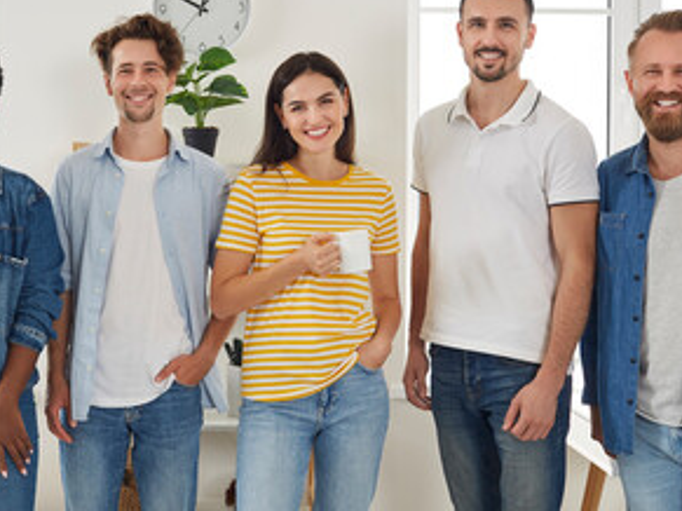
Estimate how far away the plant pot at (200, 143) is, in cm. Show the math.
Edges: (182, 135), (219, 135)
Real size: about 11.4 cm
Apparent size = 219 - 182 = 37 px
Focal length: about 790 px
Distance from the camera = focal length * real size / apparent size = 790 * 11.4 / 37 = 243.4 cm
